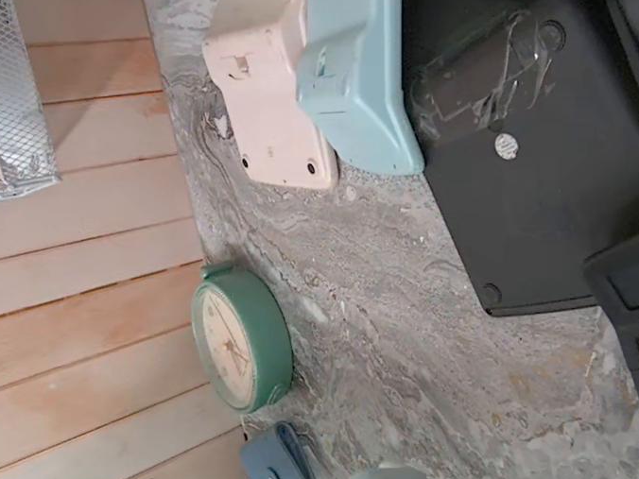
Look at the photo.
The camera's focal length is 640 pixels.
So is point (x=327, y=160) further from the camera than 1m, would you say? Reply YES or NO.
NO

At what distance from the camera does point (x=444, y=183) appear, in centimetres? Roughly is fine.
The z-distance from the camera to point (x=444, y=183) is 34cm.

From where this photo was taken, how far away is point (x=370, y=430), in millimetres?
The distance from the camera to point (x=370, y=430) is 496mm.

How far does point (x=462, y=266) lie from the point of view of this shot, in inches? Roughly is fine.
Point (x=462, y=266) is at a depth of 15in.

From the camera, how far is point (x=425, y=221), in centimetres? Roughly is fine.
The distance from the camera to point (x=425, y=221) is 40cm.

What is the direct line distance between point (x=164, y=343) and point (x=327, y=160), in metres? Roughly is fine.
Measured in 3D, the distance from point (x=164, y=343) to point (x=327, y=160) is 0.37m.

